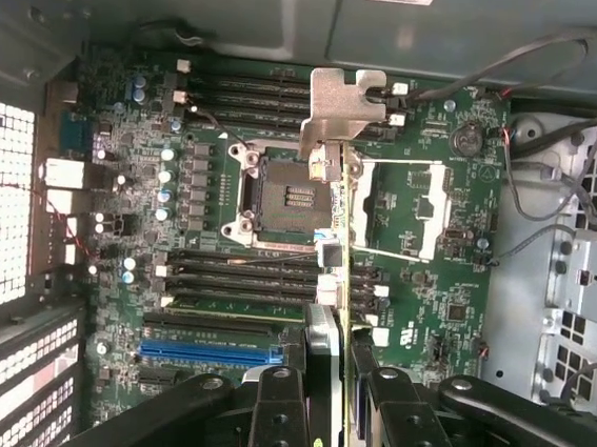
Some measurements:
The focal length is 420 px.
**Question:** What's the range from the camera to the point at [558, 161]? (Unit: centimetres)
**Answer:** ~31.2 cm

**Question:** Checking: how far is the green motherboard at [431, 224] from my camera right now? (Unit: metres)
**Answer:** ~0.245 m

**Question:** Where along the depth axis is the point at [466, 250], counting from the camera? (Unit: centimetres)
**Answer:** ~29.4 cm

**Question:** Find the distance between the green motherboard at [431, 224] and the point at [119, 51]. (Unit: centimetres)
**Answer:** ~23.7 cm

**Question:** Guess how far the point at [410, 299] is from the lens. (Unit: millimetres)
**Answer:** ~297 mm

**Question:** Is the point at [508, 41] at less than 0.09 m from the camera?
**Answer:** No

